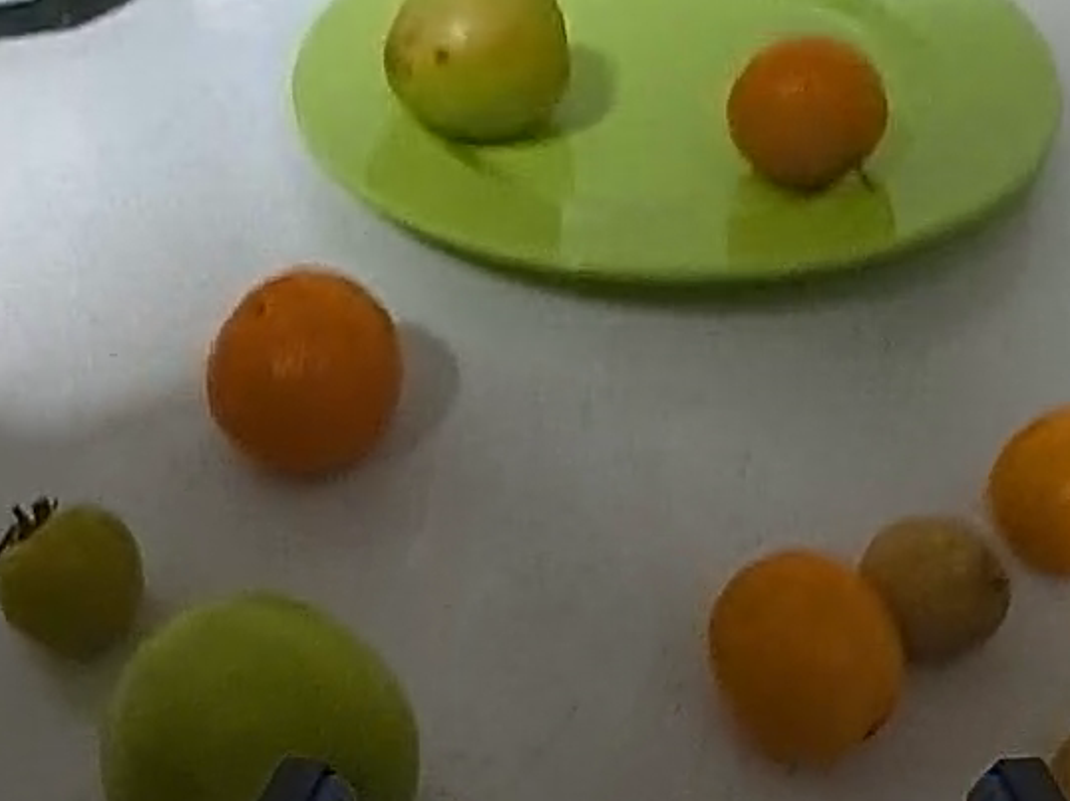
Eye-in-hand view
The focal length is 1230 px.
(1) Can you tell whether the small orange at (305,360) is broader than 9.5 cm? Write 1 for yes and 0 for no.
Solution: 0
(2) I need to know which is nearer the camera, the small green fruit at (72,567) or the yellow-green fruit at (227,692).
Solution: the yellow-green fruit
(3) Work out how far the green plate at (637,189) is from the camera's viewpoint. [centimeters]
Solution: about 31.3 cm
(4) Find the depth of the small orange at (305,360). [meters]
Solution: about 0.231 m
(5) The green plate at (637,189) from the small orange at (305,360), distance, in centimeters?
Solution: about 11.5 cm
